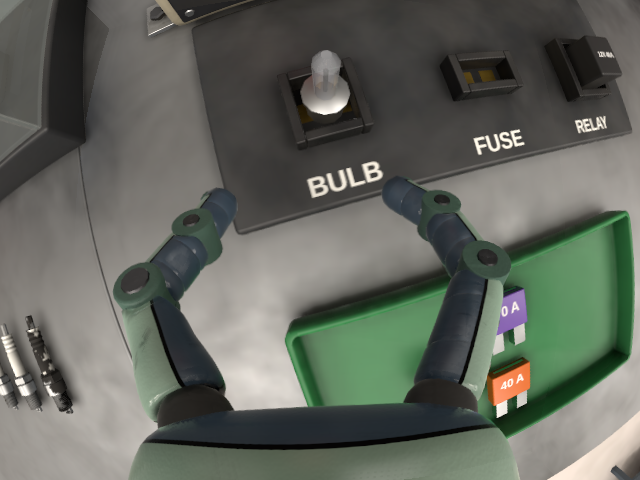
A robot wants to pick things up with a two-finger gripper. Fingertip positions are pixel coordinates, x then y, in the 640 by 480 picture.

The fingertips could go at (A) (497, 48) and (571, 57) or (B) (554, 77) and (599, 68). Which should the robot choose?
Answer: B

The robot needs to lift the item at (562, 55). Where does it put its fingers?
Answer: [[569, 35], [597, 107]]

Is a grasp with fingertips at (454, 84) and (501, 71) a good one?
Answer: No

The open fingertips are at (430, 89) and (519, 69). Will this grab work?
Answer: Yes

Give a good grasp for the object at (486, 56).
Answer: [[463, 43], [493, 115]]

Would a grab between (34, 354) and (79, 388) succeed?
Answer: Yes

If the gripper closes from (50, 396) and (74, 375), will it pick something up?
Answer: Yes

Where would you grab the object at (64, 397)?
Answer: [[37, 372], [65, 358]]

